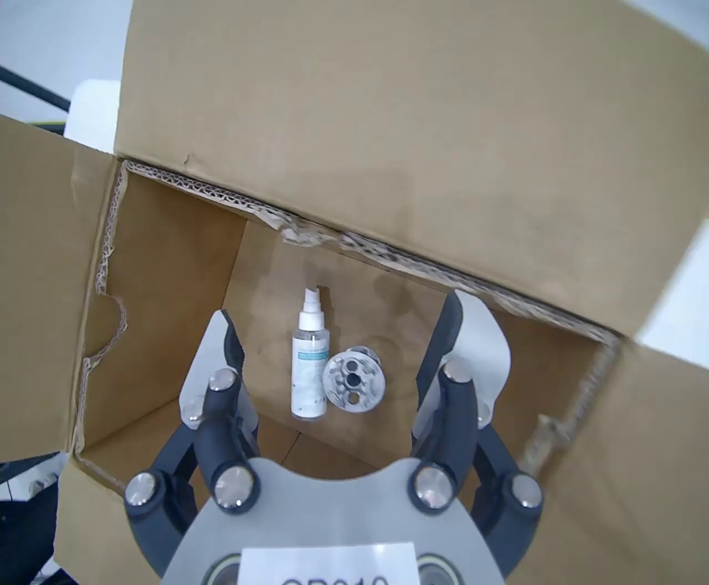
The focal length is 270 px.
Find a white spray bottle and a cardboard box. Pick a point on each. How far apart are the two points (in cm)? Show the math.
White spray bottle: at (311, 338), depth ≈ 27.0 cm
Cardboard box: at (390, 155), depth ≈ 12.1 cm
Gap across the image ≈ 12.3 cm
Depth gap = 27.0 - 12.1 = 14.9 cm
Total distance = √(gap across the image² + depth gap²) = √(12.3² + 14.9²) = 19.3 cm
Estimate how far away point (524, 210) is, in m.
0.113
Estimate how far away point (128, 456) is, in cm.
21.4
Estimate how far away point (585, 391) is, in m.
0.128
